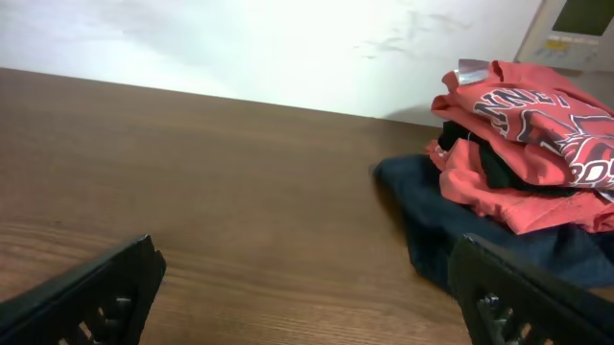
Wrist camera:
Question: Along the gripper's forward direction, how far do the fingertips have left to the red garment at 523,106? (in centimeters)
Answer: 21.7

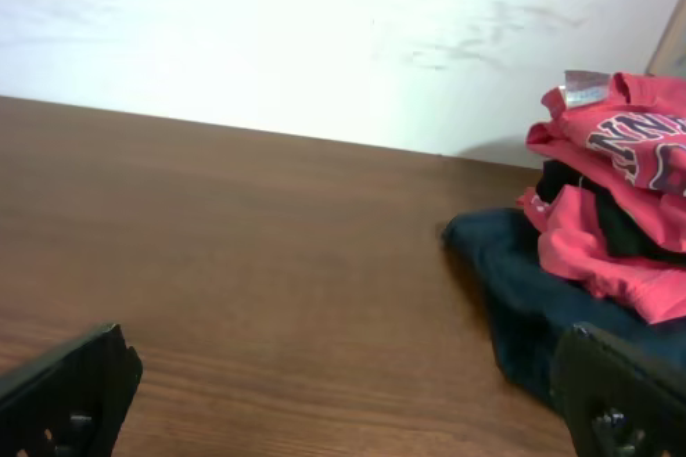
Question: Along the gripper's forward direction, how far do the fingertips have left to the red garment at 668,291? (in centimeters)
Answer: 16.8

